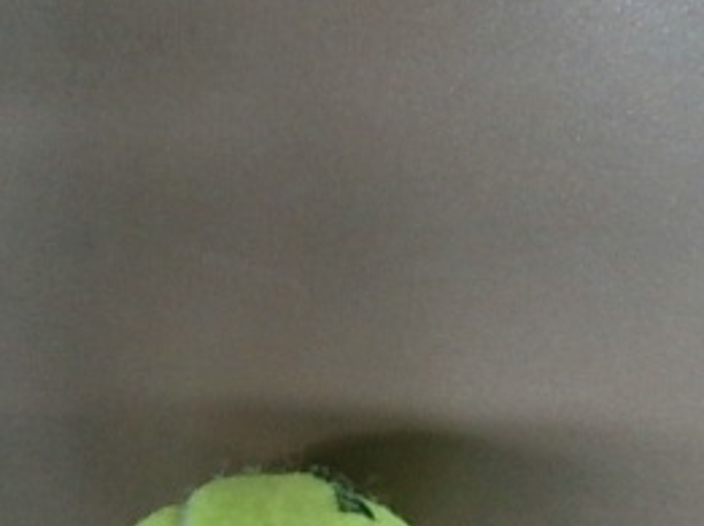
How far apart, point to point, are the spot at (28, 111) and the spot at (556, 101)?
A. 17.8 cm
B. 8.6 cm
B

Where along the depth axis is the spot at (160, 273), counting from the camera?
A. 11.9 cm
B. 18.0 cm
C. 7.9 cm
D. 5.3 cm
B

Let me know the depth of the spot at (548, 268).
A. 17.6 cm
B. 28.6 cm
A

